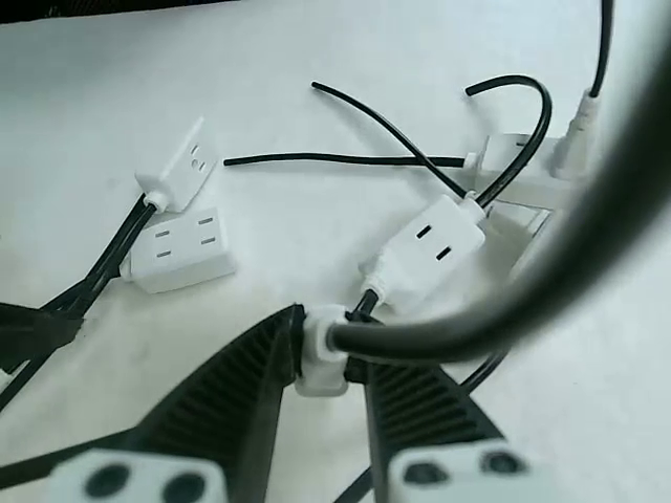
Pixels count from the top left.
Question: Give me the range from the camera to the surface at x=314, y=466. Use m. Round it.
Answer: 0.19 meters.

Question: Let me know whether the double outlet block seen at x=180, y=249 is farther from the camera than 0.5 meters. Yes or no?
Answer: No.

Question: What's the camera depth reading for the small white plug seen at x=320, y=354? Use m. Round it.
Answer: 0.12 meters.

